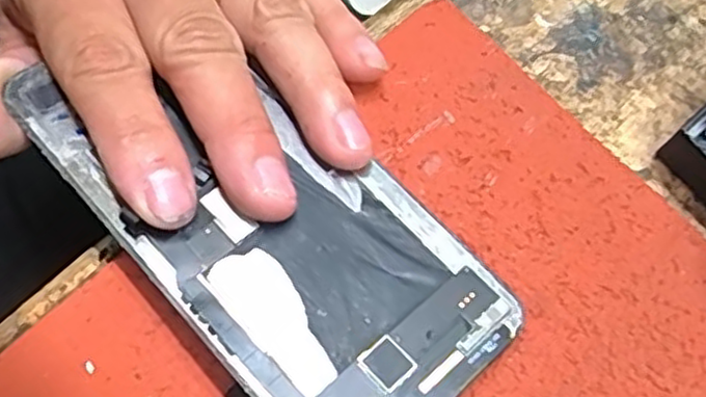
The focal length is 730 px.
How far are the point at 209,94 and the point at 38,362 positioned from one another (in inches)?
3.16

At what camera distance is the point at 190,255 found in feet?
0.583

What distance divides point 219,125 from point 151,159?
1.9cm

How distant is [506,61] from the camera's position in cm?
21.4

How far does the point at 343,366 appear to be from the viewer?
0.560ft

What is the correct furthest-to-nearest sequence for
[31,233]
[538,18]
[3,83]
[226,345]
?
[31,233], [538,18], [3,83], [226,345]

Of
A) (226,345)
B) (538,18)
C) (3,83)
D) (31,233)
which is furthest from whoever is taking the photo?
(31,233)

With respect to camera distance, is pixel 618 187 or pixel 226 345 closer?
pixel 226 345

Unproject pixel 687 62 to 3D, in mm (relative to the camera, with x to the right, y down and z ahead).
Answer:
(100, -41, 220)

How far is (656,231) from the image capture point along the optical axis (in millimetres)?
198

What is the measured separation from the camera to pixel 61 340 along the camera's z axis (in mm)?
184

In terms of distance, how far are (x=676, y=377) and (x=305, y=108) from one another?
0.387 ft

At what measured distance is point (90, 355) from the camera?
0.599ft

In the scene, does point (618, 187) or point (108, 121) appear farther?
point (618, 187)

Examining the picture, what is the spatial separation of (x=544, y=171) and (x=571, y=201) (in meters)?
0.011

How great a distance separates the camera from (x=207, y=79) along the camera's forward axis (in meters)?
0.185

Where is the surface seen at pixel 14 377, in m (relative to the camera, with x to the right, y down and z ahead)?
(-0.085, 0.045, 0.182)

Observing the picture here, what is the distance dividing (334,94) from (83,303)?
85mm

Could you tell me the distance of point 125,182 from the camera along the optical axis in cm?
17.5

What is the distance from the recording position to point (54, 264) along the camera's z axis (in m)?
0.366

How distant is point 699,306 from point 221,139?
130 mm

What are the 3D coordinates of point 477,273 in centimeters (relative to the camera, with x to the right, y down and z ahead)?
(3.2, 1.9, 18.8)
